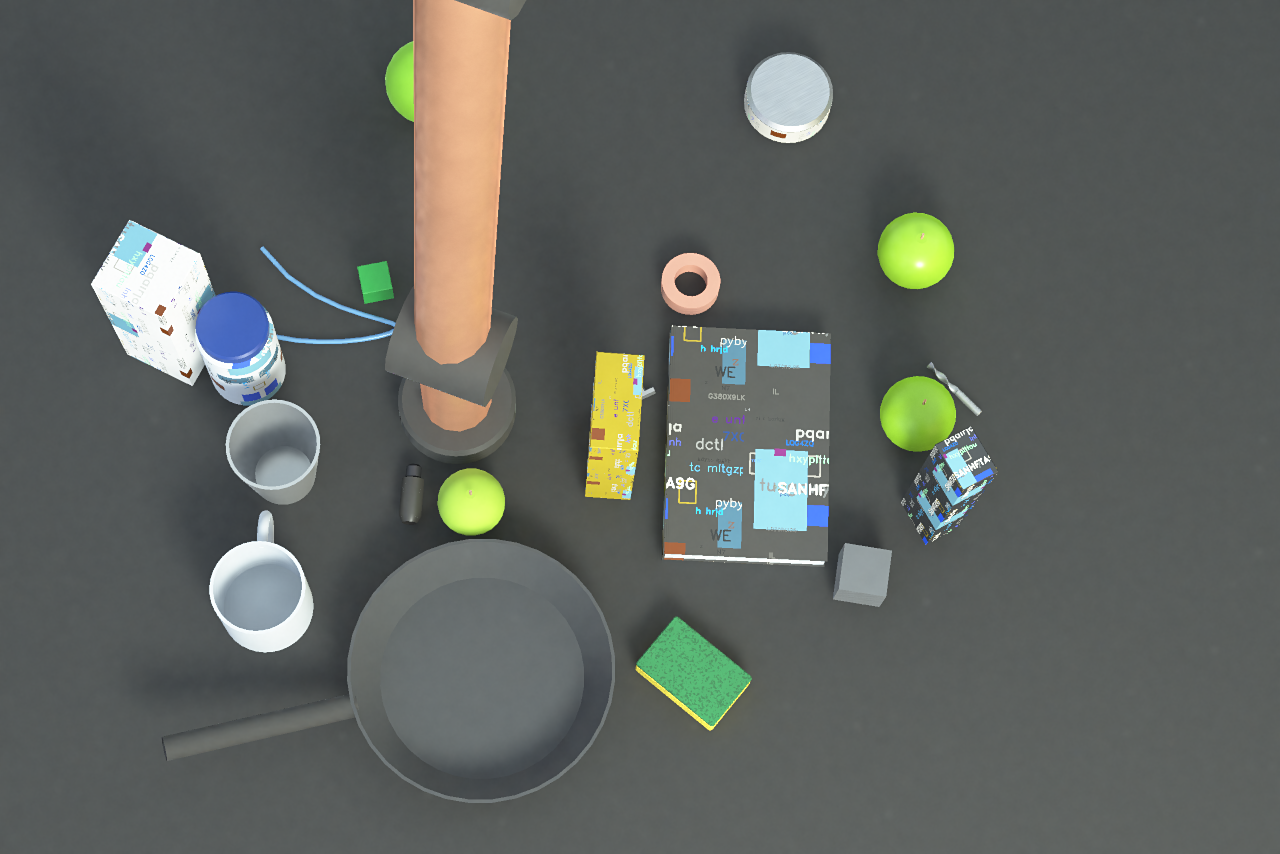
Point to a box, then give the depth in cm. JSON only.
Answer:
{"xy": [949, 485], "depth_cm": 204.4}

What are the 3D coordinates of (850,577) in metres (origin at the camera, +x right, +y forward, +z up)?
(0.192, 2.146, -0.137)

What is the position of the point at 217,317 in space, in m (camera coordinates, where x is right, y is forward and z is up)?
(-0.376, 2.091, 0.097)

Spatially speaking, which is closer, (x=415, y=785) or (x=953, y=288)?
(x=415, y=785)

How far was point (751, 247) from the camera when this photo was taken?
2280 millimetres

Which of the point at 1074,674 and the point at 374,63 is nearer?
the point at 1074,674

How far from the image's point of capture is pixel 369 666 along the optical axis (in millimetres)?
2127

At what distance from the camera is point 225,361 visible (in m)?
2.089

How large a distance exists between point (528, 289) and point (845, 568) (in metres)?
0.409

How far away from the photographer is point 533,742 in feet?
6.986

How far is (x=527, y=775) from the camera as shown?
210.8cm

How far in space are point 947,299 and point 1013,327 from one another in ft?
0.226

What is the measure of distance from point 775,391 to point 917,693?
0.311 meters

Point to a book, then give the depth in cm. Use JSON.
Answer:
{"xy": [747, 446], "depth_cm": 219.8}

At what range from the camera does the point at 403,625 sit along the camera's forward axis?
7.068 ft

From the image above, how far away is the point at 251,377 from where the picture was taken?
2.131m

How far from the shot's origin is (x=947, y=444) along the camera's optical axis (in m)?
2.025

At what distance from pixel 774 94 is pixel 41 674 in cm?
88.2
